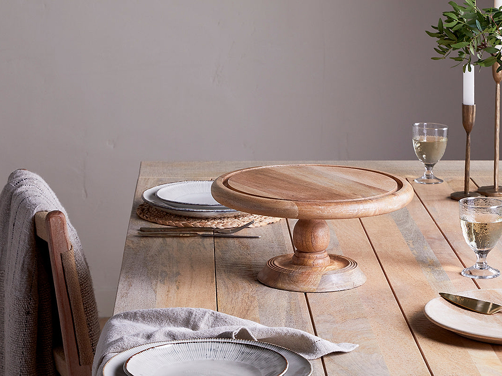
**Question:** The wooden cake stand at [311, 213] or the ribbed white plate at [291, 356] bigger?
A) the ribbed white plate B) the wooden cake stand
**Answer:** B)

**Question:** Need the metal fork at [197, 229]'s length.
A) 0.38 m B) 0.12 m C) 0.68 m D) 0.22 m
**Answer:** D)

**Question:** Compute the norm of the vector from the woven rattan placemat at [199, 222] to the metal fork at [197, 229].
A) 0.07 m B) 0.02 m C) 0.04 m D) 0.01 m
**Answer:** C)

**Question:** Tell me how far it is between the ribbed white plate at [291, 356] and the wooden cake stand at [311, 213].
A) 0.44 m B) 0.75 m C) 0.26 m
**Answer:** C)

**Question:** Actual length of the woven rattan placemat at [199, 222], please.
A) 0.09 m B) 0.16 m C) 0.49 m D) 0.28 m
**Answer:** D)

